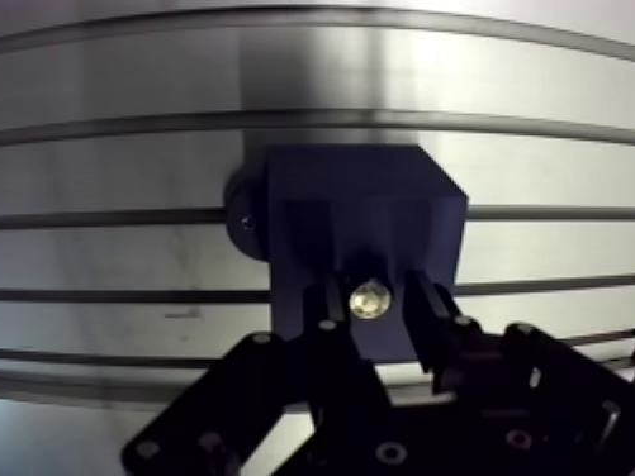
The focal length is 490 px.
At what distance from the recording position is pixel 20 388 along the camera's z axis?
0.941ft

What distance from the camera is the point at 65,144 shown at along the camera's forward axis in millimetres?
221

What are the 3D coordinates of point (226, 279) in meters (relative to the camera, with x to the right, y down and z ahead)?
(-0.050, 0.023, 0.263)

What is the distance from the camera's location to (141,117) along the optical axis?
0.224 meters

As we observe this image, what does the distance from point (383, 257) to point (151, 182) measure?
12.5 centimetres

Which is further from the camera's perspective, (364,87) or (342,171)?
(364,87)

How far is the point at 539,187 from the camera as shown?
253 millimetres

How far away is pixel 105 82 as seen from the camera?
0.686 ft

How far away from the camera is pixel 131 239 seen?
248 millimetres

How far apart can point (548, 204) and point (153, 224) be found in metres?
0.220

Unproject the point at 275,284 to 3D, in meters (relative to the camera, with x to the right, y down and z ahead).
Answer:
(-0.016, 0.018, 0.186)

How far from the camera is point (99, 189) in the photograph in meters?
0.233

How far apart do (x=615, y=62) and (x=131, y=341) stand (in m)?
0.328

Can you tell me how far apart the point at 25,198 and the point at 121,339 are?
0.342ft

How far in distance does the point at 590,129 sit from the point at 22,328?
0.370 meters

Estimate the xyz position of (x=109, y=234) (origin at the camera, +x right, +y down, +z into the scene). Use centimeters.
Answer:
(-11.1, -0.2, 24.5)

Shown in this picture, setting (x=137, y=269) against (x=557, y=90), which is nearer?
(x=557, y=90)

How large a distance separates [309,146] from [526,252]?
14.5cm

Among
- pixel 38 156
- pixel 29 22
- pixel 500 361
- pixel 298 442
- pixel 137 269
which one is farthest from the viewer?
pixel 298 442

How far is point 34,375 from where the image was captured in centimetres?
28.9

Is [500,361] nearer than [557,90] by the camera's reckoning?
Yes

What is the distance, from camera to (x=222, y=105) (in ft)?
0.723

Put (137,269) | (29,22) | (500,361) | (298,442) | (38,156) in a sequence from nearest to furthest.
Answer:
(500,361)
(29,22)
(38,156)
(137,269)
(298,442)
